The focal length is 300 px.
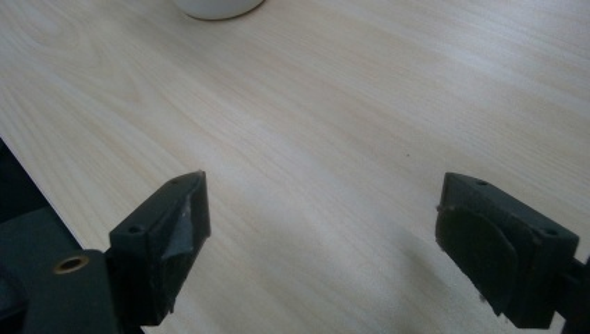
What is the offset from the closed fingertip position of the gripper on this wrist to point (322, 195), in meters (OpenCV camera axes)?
(0.003, 0.006, 0.018)

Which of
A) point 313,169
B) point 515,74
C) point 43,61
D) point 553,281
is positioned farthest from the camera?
point 43,61

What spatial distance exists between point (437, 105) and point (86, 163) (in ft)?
0.582

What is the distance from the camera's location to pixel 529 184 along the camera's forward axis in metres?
0.128

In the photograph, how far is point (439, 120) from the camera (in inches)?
5.81

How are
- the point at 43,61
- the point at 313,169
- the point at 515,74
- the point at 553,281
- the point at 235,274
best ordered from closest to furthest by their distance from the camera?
the point at 553,281 < the point at 235,274 < the point at 313,169 < the point at 515,74 < the point at 43,61

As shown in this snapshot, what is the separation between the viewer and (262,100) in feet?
0.529

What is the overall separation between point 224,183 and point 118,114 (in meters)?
0.078

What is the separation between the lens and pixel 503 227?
0.232 feet

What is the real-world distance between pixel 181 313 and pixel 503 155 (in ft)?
0.493

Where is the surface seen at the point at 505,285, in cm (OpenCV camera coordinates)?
(4.9, 2.8, 6.9)

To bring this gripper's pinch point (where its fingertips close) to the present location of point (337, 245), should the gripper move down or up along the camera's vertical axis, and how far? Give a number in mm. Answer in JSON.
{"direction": "down", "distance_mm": 25}

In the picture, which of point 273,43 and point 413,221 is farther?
point 273,43

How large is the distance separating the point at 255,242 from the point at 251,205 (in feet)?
0.055

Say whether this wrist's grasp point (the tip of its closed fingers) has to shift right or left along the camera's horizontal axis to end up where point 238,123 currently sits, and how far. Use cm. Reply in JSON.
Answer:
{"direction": "left", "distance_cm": 3.7}

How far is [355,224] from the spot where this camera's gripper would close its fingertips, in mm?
26

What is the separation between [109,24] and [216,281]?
19.6cm

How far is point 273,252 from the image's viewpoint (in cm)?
12.0

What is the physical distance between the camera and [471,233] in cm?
8.1

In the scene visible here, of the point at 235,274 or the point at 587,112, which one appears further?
the point at 587,112

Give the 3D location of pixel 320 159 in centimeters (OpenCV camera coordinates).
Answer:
(1.2, -0.3, 14.0)

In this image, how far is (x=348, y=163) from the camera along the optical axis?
0.453ft

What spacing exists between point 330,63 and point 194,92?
0.078 meters

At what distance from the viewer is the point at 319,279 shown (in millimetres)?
113

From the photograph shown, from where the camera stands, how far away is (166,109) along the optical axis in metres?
0.163

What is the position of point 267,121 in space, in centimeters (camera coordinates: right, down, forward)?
(-1.3, -2.3, 15.4)

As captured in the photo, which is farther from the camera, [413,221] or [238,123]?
[238,123]
